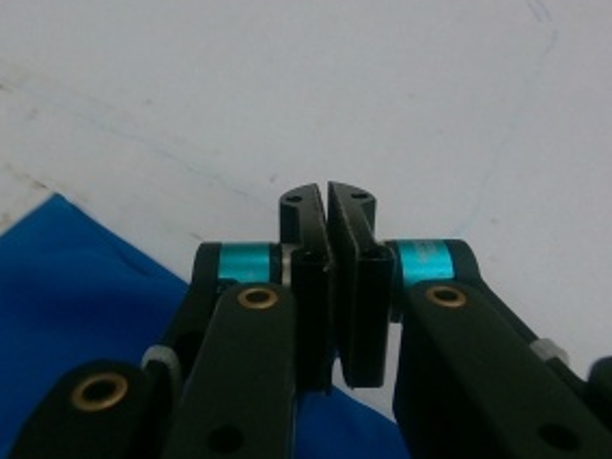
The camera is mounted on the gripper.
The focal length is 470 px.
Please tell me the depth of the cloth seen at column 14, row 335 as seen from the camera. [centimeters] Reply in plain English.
The estimated depth of the cloth seen at column 14, row 335 from the camera is 15.4 centimeters.
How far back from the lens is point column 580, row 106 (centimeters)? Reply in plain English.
Along the camera's viewing axis, point column 580, row 106 is 20.7 centimeters out.
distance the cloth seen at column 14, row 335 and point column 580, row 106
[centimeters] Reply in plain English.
Between the cloth seen at column 14, row 335 and point column 580, row 106, the distance is 24.1 centimeters.
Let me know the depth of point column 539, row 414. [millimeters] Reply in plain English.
The distance between the lens and point column 539, row 414 is 53 millimeters.
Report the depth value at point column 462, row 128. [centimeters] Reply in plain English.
Along the camera's viewing axis, point column 462, row 128 is 20.3 centimeters out.
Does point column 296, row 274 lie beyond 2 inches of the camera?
Yes
